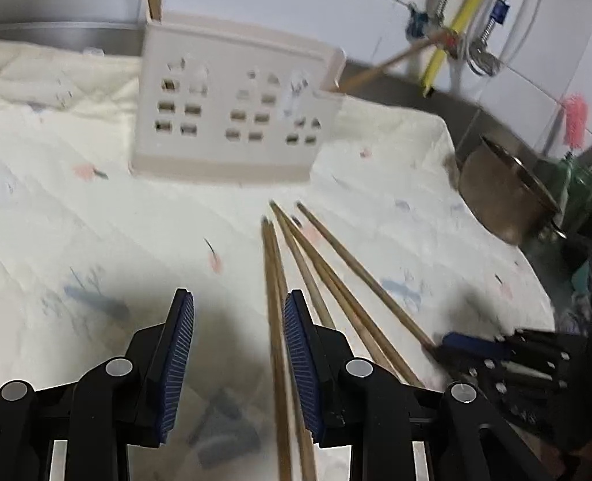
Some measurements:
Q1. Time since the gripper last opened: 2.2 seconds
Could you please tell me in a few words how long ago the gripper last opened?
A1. 2.2 seconds ago

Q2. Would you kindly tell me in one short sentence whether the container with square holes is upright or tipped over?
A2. The container is upright.

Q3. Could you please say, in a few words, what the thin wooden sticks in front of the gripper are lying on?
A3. A white patterned cloth

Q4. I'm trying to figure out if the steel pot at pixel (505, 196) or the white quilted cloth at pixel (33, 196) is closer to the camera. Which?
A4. The white quilted cloth

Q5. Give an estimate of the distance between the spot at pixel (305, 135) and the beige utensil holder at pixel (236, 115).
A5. About 3.1in

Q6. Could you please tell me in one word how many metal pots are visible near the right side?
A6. One

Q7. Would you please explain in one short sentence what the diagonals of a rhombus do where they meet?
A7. They bisect each other at right angles.

